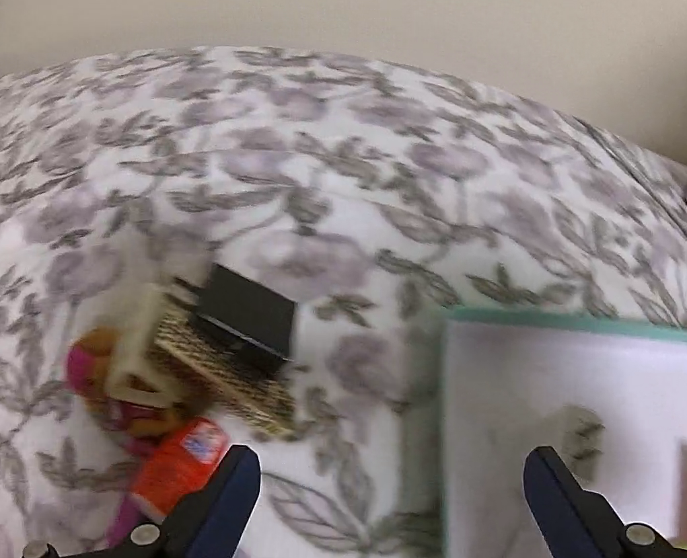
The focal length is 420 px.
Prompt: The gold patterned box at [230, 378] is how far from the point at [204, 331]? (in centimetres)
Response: 2.4 centimeters

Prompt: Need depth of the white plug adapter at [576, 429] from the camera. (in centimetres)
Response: 16.1 centimeters

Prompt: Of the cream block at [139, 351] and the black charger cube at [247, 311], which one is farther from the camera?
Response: the black charger cube

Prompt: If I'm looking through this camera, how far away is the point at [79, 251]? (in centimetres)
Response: 25.3 centimeters

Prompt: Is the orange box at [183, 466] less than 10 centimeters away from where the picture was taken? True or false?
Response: false

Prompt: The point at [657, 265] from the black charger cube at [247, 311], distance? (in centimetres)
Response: 32.8 centimeters

